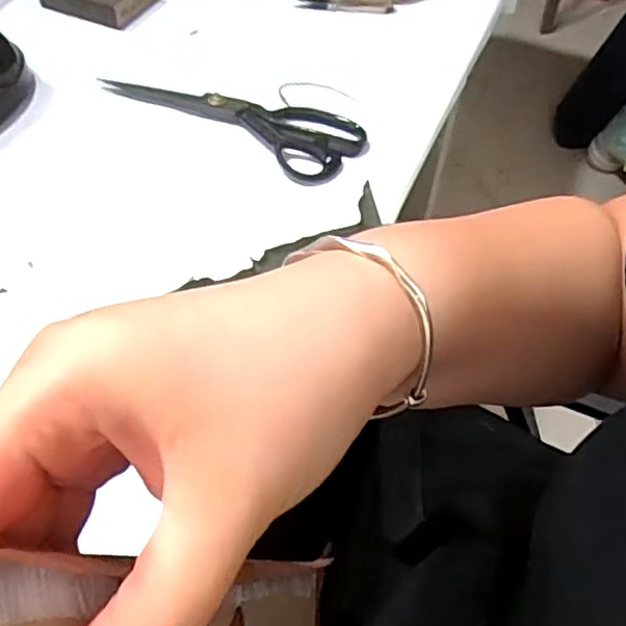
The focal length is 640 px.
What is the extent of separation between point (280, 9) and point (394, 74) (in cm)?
17.7

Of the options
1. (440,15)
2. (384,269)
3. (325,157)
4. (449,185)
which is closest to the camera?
(384,269)

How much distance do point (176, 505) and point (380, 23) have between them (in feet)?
2.204

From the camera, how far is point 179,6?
0.701m

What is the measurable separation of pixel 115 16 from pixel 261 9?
0.551 ft

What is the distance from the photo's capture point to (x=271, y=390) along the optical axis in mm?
159

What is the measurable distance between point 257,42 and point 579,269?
58.4 cm

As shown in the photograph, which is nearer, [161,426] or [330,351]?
[161,426]

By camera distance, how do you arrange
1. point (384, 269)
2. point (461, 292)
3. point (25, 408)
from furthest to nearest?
1. point (461, 292)
2. point (384, 269)
3. point (25, 408)

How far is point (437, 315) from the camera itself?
0.211 m

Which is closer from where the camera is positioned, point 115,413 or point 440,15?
point 115,413

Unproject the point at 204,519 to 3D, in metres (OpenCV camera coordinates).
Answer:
(-0.025, 0.048, 0.148)

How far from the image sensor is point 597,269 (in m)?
0.294

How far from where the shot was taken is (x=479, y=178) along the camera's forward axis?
1.596 meters

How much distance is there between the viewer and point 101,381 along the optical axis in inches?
5.78

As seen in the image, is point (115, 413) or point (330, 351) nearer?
point (115, 413)

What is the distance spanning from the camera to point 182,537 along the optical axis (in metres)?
0.147

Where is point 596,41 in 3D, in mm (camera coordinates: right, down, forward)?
(950, -912, 2155)

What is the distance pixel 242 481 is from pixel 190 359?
1.24 inches

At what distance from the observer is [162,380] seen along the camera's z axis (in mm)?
150

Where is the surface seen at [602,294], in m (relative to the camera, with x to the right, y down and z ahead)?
(0.132, -0.008, 0.292)

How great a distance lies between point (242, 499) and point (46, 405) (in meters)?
0.050

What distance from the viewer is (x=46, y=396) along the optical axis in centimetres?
14.5
